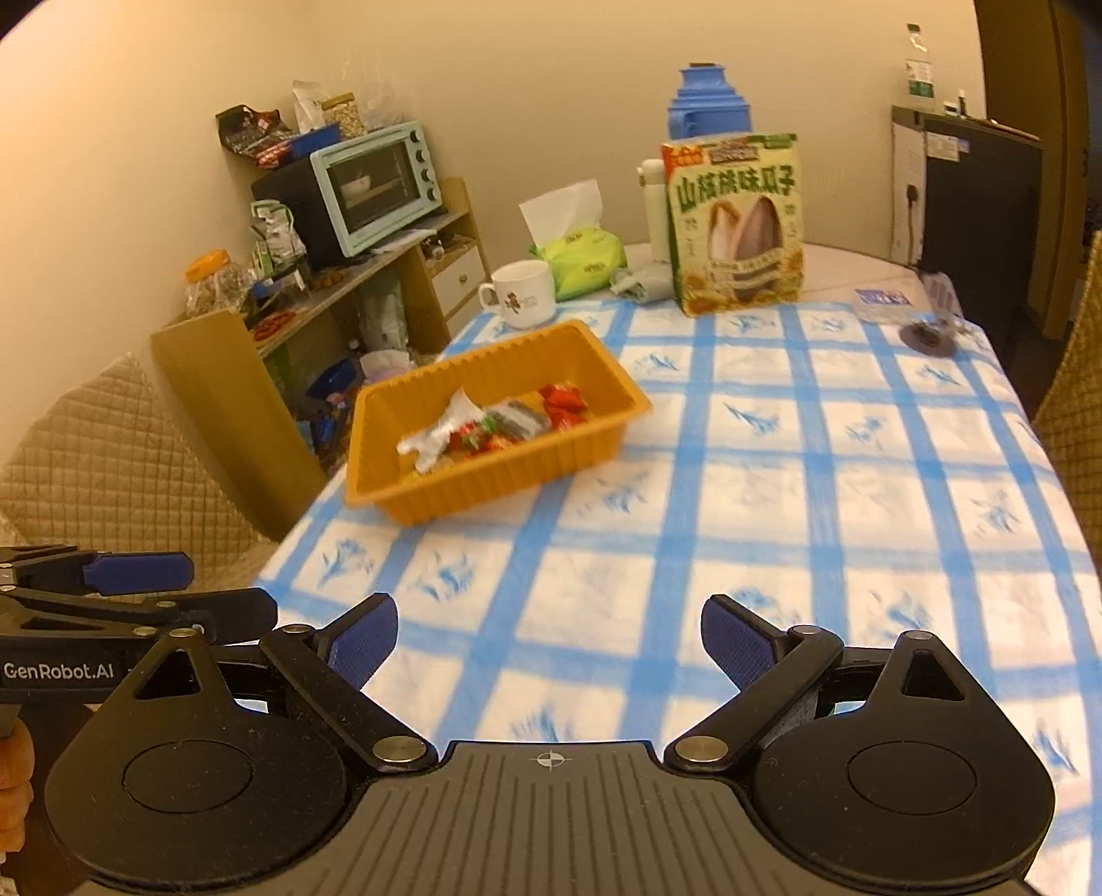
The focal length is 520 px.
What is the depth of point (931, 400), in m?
0.449
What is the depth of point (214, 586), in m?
0.916
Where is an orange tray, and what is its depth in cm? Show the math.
Location: (481, 477)
Opposite edges: (345, 471), (629, 376)
Apparent size = √((629 − 345)² + (471 − 376)²) = 299 px
Real size ≈ 27.7 cm
Distance = focal length × real size ÷ apparent size = 520 × 27.7 ÷ 299 = 48.2 cm
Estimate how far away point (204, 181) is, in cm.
94.1
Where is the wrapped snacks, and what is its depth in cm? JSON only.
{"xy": [494, 424], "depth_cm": 53.2}
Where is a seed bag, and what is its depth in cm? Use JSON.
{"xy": [736, 225], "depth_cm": 58.2}
